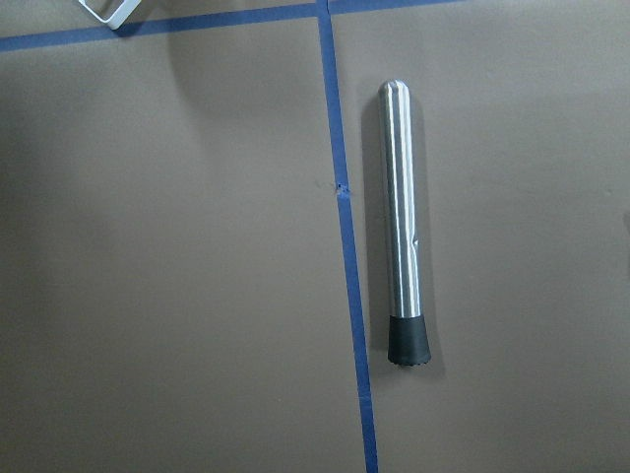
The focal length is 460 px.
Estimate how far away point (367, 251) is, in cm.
35.4
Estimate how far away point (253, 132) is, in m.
0.34
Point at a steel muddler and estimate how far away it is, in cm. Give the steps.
Location: (401, 216)
Opposite edges: (401, 81), (409, 365)
Span in the image = sqrt((409 - 401)**2 + (365 - 81)**2) = 284 px
Actual span ~ 20.6 cm
Distance = focal length * actual span / span in the image = 460 * 20.6 / 284 = 33.4 cm
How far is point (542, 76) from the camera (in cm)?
34.7
